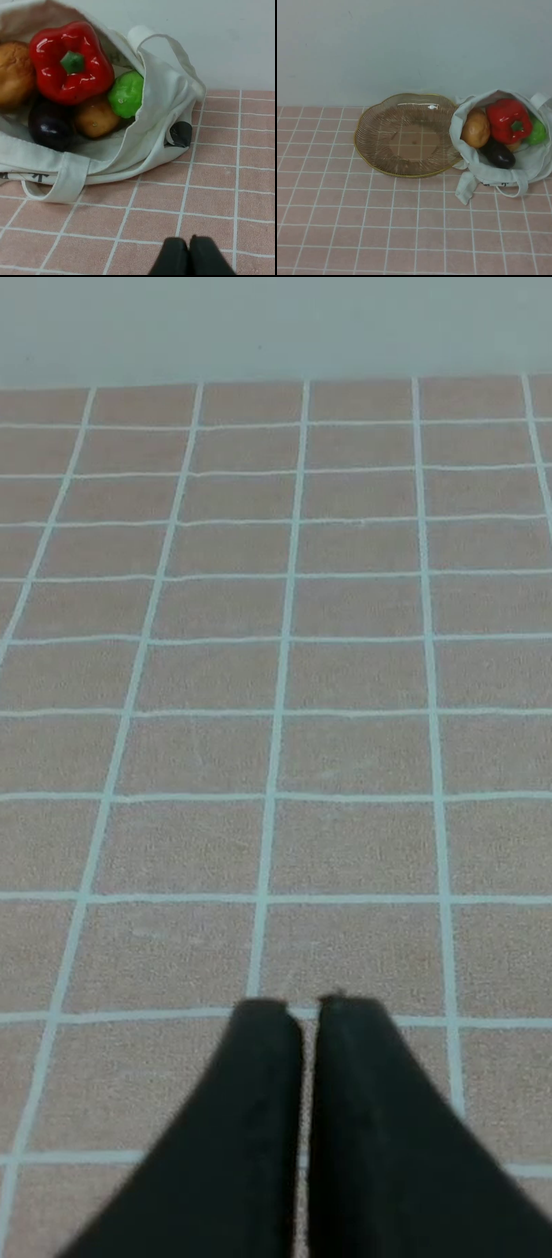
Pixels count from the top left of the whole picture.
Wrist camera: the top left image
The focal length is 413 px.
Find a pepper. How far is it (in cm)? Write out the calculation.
Position in the image: (71, 61)
Edge pixels: (62, 26), (81, 101)
Apparent size = √((81 - 62)² + (101 - 26)²) = 77 px
Physical size ≈ 7.3 cm
Depth = focal length × physical size / apparent size = 413 × 7.3 / 77 = 39.2 cm
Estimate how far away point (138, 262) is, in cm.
32.8
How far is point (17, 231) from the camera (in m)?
0.353
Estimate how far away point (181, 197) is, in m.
0.394
